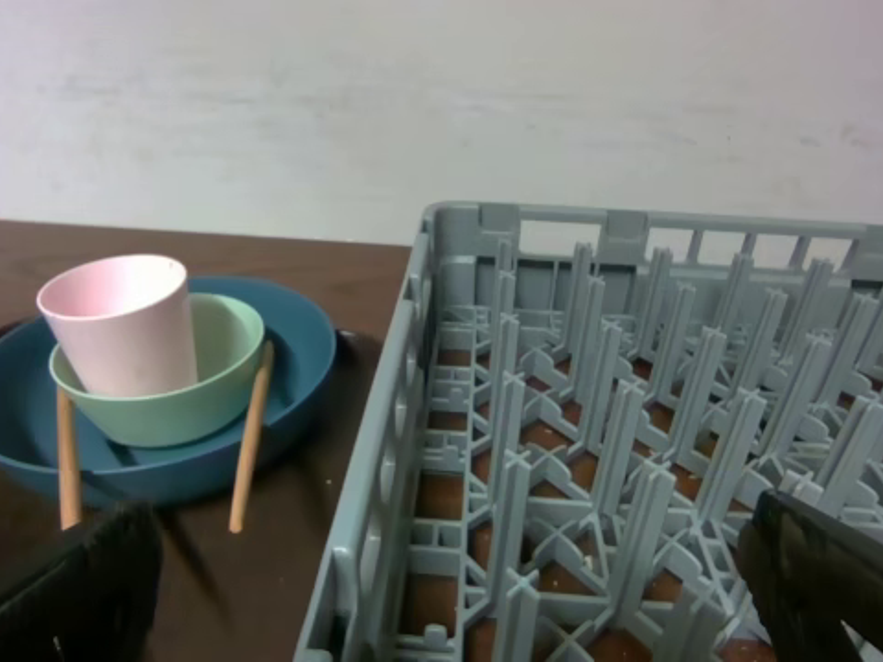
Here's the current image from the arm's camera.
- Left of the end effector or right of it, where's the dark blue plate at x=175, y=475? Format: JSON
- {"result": "left"}
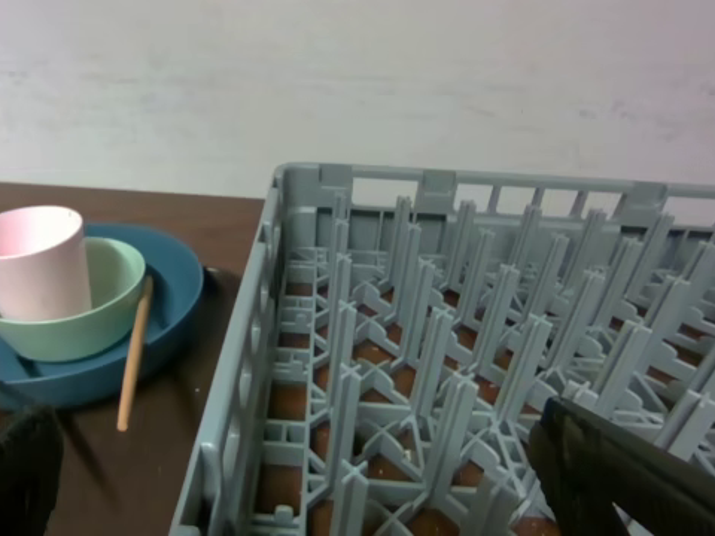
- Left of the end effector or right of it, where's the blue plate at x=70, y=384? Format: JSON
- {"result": "left"}
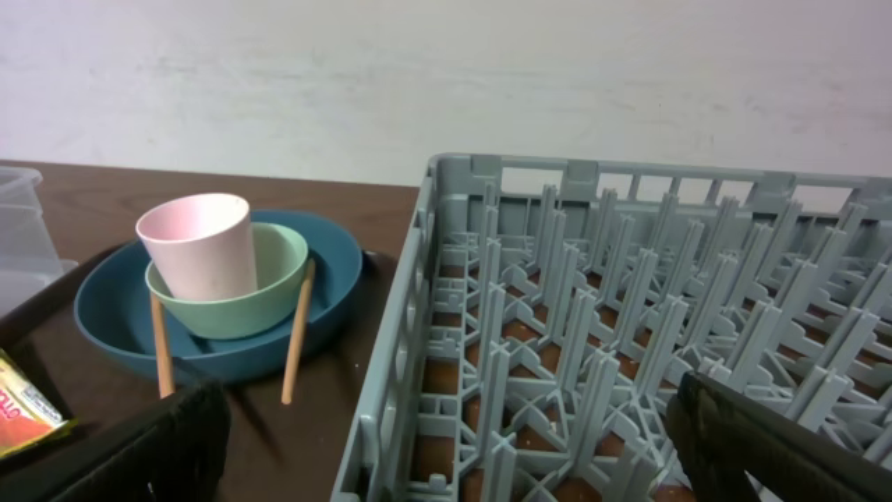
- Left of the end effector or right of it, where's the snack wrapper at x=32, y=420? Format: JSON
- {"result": "left"}
